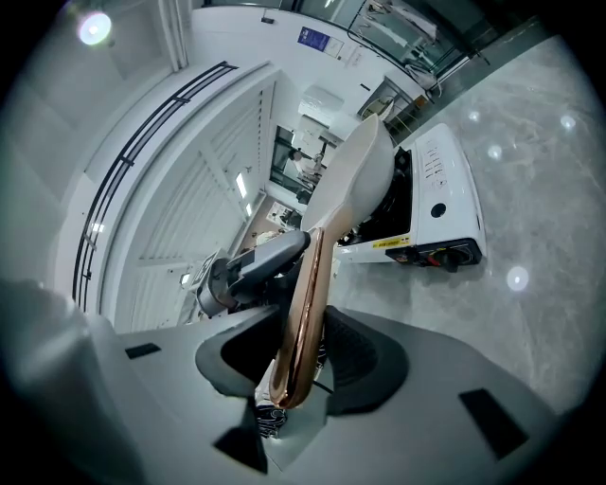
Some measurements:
The depth of the surface at 268,110 is 2.3m.
In camera coordinates, the surface at 235,130 has a depth of 2.1m.
Relative to the camera, the surface at 345,132 sits at a depth of 1.9m.
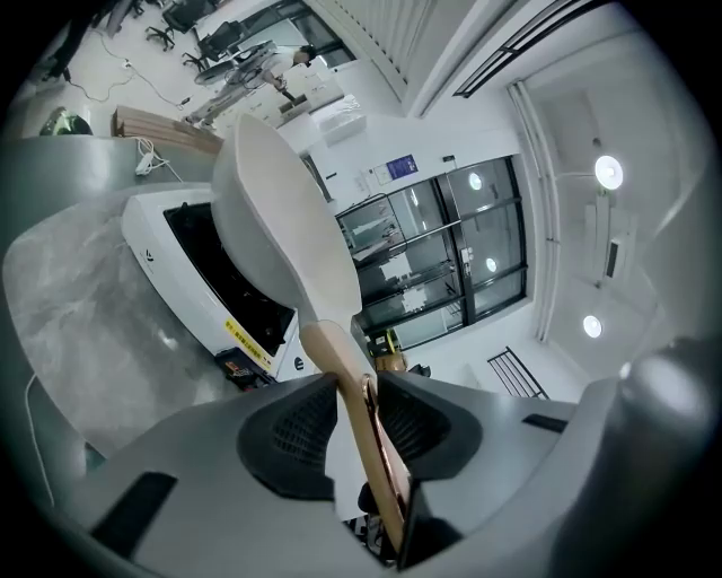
The depth of the surface at 445,202 is 2.5m.
In camera coordinates, the surface at 437,198 has a depth of 2.5m.
Relative to the camera, the surface at 442,193 sits at a depth of 2.4m.
